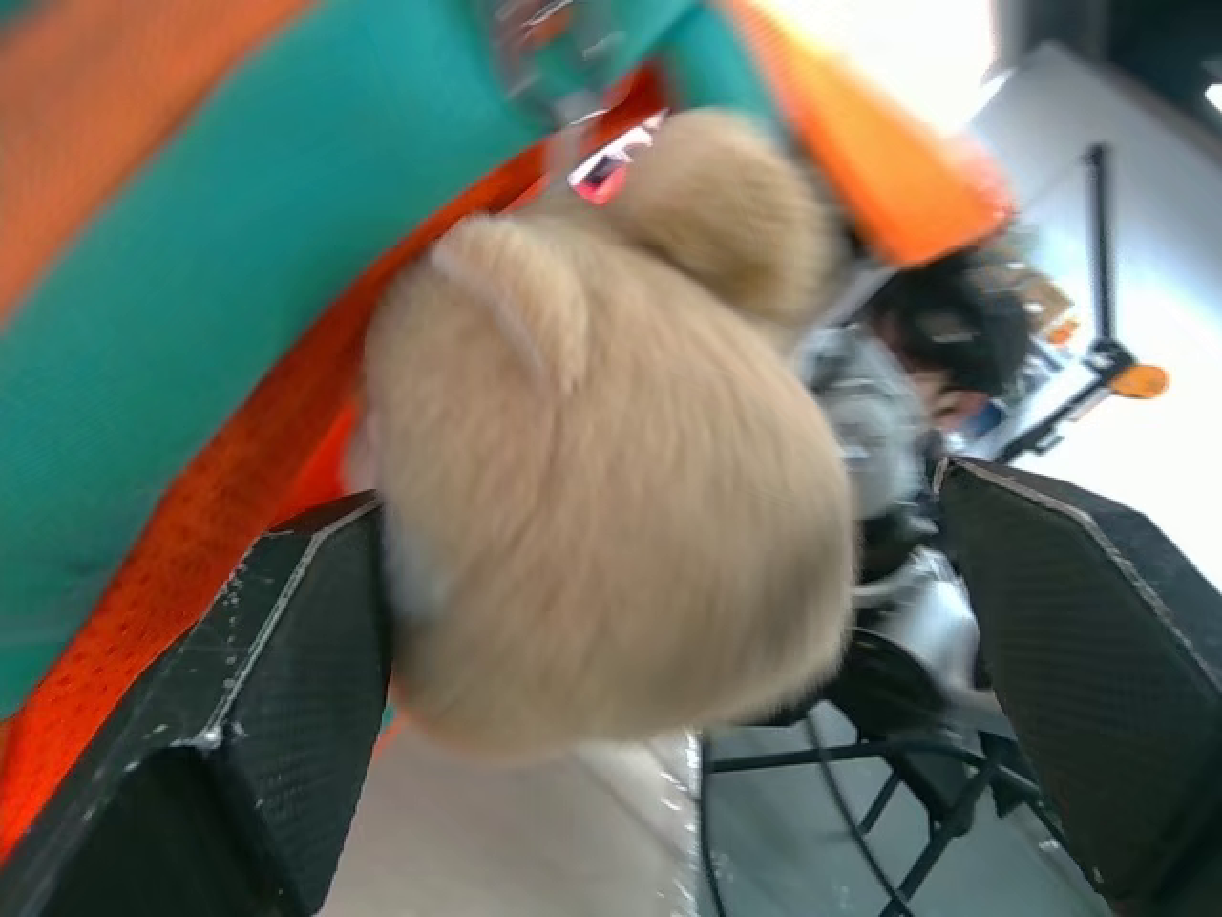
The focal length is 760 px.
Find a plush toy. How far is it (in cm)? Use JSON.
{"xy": [611, 461], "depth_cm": 8.3}
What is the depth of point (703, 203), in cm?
9.7
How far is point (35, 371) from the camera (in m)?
0.071
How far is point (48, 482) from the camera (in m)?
0.076
